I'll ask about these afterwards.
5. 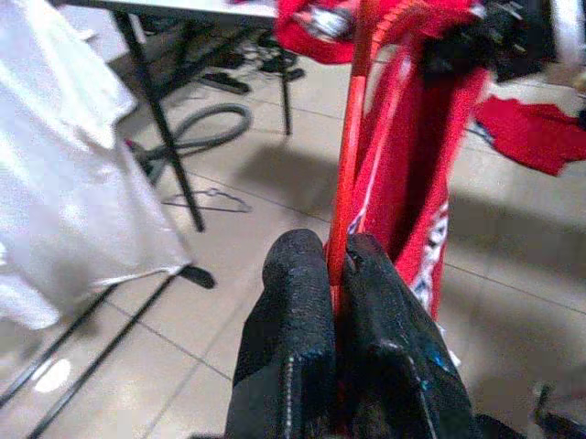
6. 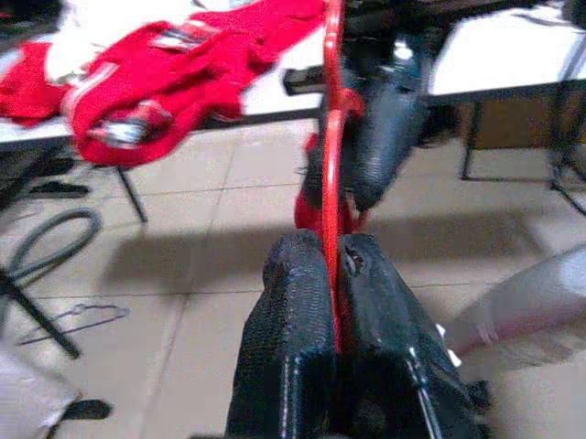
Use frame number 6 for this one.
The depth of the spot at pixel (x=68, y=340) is 39.5 inches.
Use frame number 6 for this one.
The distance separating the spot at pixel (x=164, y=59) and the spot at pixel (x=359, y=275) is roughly 22.0 inches.
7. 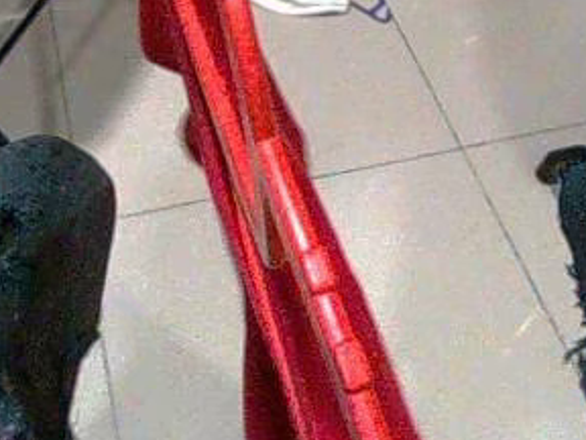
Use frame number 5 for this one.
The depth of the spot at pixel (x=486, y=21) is 8.9 inches.
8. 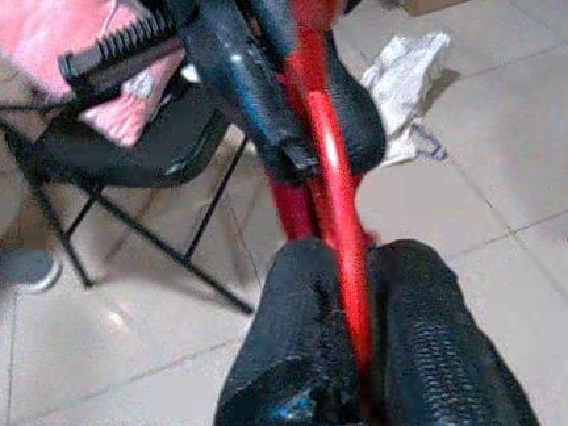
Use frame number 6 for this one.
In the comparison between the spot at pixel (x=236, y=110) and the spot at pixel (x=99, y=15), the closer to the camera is the spot at pixel (x=236, y=110).
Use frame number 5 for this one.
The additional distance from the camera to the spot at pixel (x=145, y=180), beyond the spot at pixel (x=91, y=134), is 6.9 inches.
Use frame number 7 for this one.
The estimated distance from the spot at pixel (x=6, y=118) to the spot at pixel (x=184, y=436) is 20.6 inches.
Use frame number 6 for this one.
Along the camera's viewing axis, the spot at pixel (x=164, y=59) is 21.0 inches out.
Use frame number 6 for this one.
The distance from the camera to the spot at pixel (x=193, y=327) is 42.0 inches.
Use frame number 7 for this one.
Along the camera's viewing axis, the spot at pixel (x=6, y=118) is 45.6 inches out.
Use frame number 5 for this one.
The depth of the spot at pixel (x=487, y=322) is 35.7 inches.
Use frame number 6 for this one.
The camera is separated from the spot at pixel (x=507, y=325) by 16.6 inches.
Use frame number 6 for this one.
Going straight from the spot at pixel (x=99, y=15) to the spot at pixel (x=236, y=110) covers 13.4 inches.
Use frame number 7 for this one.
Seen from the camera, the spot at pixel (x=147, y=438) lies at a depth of 36.9 inches.
